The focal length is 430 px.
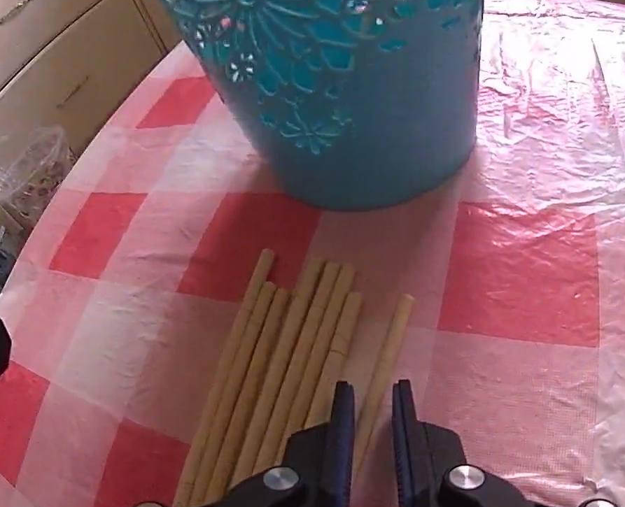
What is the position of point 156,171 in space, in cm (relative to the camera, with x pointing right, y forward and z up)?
(-9.2, 23.9, 4.9)

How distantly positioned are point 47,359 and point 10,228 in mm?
837

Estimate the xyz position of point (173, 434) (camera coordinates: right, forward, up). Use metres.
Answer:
(-0.052, 0.140, -0.063)

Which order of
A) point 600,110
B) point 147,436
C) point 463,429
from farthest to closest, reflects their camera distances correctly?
point 600,110 → point 147,436 → point 463,429

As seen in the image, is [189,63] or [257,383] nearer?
[257,383]

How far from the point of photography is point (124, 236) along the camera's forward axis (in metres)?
0.214

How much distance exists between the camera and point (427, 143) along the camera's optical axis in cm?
15.1

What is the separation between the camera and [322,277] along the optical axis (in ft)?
0.521

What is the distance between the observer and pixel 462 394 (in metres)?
0.119

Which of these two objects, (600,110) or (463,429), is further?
(600,110)

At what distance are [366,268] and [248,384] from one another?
0.060 meters

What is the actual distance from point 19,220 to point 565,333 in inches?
40.75

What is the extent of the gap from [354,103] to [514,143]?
88mm

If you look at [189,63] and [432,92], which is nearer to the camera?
[432,92]

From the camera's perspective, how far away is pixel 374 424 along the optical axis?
0.123m

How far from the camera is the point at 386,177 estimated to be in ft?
0.522

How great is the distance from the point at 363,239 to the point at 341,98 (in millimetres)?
59

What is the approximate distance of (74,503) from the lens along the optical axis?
133mm

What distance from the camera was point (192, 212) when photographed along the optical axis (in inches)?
8.15

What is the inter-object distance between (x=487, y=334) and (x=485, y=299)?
0.043ft

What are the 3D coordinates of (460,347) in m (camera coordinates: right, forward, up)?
(0.046, 0.128, -0.030)

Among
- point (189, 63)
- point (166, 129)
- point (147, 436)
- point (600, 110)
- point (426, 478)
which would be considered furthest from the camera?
point (189, 63)

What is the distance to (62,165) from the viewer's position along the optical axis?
822 mm
